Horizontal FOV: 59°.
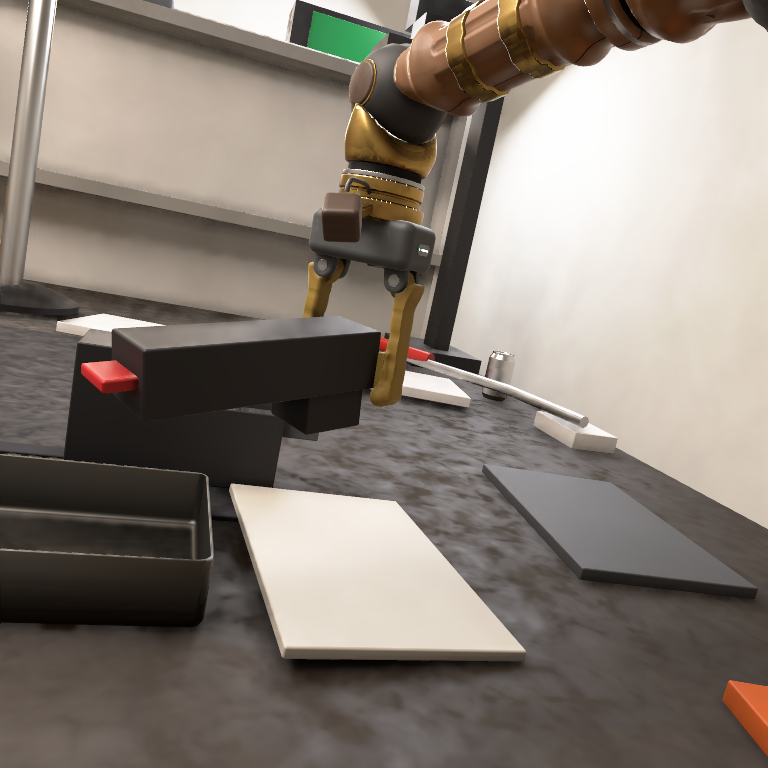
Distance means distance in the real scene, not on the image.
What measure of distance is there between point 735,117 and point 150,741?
5.814 ft

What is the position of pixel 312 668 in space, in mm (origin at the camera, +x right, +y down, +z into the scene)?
(-50, 201, 476)

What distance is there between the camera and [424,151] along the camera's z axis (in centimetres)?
49.2

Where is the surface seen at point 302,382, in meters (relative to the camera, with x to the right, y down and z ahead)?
(-0.057, -0.001, 0.469)

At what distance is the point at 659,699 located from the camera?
0.53 m

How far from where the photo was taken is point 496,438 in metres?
1.29

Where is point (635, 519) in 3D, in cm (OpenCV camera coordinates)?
(34.3, 18.5, 91.9)

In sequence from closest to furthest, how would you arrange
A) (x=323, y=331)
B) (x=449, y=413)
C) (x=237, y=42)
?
1. (x=323, y=331)
2. (x=449, y=413)
3. (x=237, y=42)

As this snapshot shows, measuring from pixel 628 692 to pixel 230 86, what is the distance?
2.13m

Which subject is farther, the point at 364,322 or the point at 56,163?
the point at 364,322

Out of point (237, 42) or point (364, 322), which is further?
point (364, 322)

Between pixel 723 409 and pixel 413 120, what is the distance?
1.31 meters

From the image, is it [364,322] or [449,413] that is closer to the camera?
[449,413]

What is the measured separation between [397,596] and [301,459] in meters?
0.38

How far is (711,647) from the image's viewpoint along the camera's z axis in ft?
2.06

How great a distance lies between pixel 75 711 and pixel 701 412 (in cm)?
150.9

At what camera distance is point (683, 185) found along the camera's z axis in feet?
5.72

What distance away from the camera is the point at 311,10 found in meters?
2.25

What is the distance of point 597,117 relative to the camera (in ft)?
7.12

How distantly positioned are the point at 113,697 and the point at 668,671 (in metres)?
0.44

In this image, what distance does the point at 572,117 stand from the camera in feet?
7.61

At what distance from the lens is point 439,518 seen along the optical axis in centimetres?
81.3

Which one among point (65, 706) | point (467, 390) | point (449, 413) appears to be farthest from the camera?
point (467, 390)
